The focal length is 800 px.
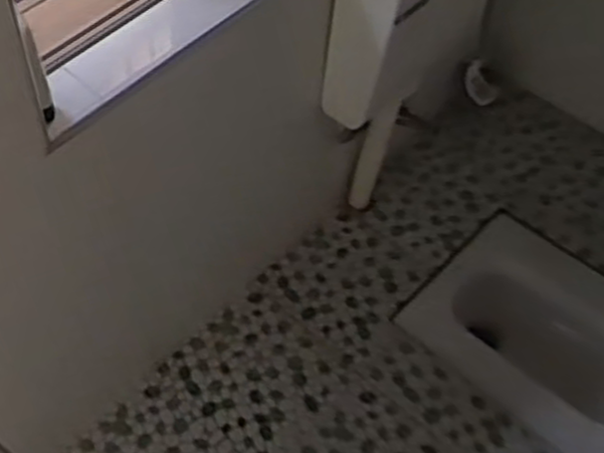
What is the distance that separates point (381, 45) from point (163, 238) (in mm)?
681

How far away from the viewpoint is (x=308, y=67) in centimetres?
149.1

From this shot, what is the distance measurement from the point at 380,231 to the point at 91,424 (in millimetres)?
802

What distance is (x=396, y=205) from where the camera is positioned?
1.997m

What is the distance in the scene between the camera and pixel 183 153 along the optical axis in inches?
69.59

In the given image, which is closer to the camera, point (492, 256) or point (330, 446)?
point (330, 446)

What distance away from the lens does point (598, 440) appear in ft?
5.653

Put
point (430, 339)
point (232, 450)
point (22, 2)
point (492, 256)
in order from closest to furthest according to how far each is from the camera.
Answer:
point (22, 2), point (232, 450), point (430, 339), point (492, 256)

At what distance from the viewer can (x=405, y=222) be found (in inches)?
77.67

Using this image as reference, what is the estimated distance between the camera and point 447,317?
1.850 m

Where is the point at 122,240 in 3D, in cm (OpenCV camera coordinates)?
(-38.9, 3.2, 170.9)

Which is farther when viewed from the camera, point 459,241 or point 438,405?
point 459,241

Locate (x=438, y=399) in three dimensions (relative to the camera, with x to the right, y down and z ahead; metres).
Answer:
(0.259, 0.340, 1.734)

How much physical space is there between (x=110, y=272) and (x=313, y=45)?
25.80 inches

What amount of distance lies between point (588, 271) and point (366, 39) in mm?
926

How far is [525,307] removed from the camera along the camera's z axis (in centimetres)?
200.0

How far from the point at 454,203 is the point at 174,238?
0.712 meters

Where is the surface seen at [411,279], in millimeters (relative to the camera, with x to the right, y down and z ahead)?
(234, 112, 1901)

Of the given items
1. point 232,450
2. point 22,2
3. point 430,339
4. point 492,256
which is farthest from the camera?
point 492,256

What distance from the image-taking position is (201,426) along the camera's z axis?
1.639 metres

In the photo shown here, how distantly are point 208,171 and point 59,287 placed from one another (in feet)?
1.383

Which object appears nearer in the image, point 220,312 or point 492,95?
point 220,312

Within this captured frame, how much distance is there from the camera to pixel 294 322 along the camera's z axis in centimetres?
179.1
